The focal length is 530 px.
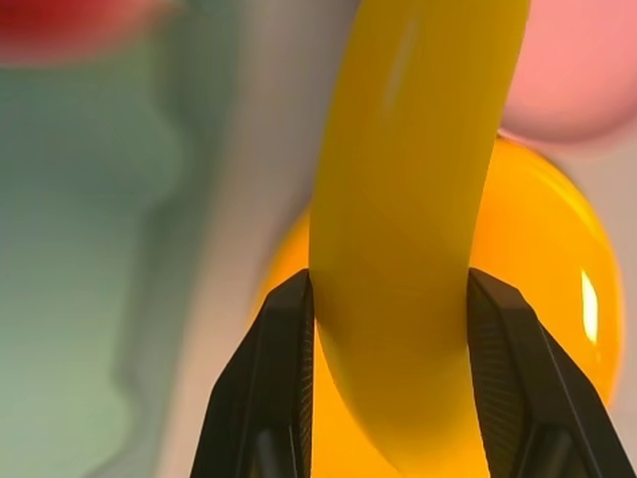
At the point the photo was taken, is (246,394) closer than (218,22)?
Yes

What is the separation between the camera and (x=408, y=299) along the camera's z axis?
116 millimetres

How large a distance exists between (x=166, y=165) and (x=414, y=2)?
0.129m

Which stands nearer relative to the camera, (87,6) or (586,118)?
(87,6)

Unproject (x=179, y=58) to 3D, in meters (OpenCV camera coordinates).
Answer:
(-0.050, -0.066, 0.198)

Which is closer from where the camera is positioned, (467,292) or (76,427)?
(467,292)

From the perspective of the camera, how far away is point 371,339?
121 mm

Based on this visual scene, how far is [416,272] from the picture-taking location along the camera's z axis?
114 millimetres

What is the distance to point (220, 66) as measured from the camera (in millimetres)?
202

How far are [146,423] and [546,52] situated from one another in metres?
0.239

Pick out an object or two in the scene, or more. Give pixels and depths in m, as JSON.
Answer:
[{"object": "curved yellow banana", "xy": [418, 189], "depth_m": 0.107}]

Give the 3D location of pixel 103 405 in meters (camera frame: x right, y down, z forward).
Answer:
(-0.082, 0.064, 0.203)

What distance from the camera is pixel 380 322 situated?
0.119 metres

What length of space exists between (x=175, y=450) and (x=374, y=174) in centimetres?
16.3

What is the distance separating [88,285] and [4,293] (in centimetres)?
2.7

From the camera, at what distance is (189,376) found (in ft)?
0.698

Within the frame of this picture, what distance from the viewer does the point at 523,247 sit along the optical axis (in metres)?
0.249

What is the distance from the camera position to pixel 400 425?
5.15 inches
